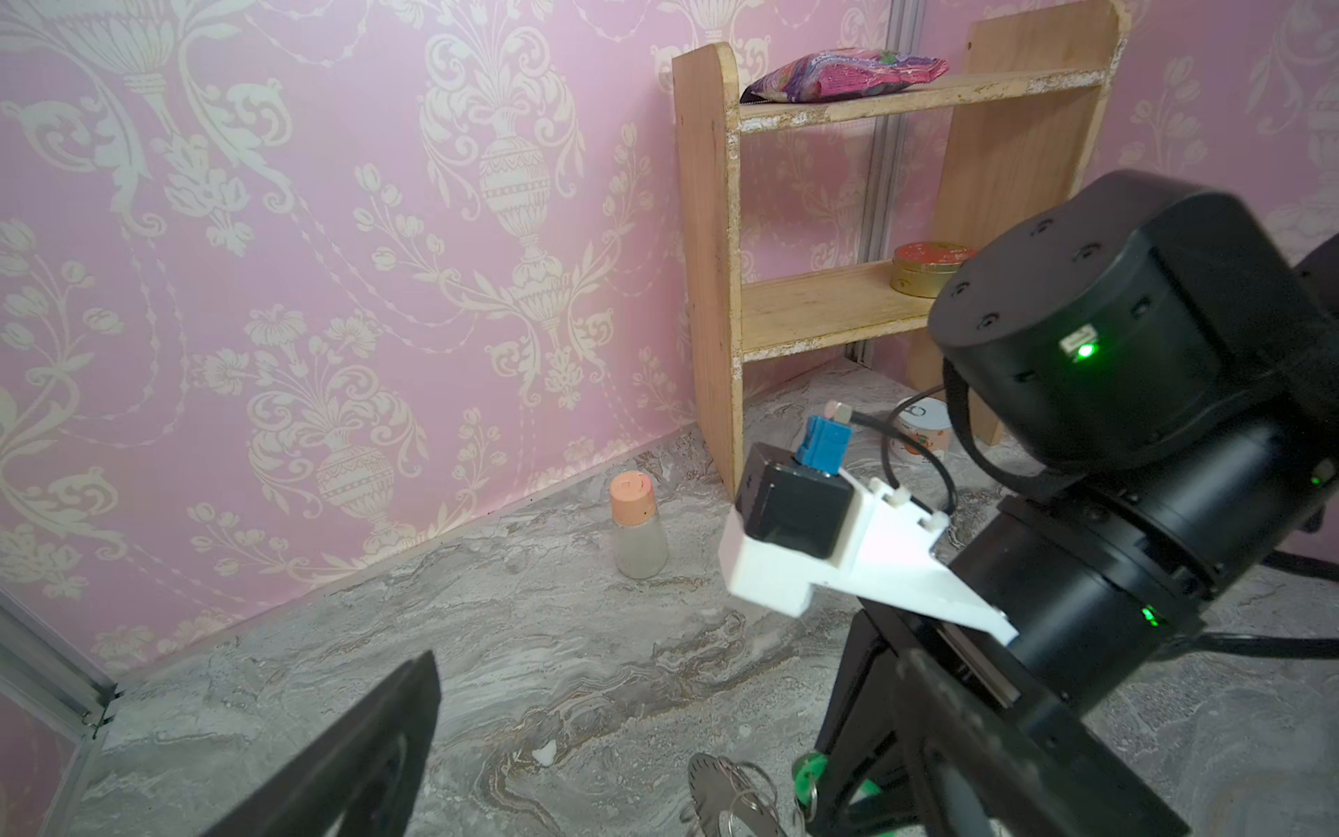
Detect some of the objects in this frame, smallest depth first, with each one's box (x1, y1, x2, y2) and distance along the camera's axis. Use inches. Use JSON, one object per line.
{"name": "pink plastic packet", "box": [741, 48, 948, 103], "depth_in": 16.3}
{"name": "wooden shelf", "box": [739, 68, 1108, 134], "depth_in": 17.0}
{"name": "clear plastic container", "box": [610, 471, 669, 580], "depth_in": 21.0}
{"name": "wooden shelf", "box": [742, 261, 932, 362], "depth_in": 23.5}

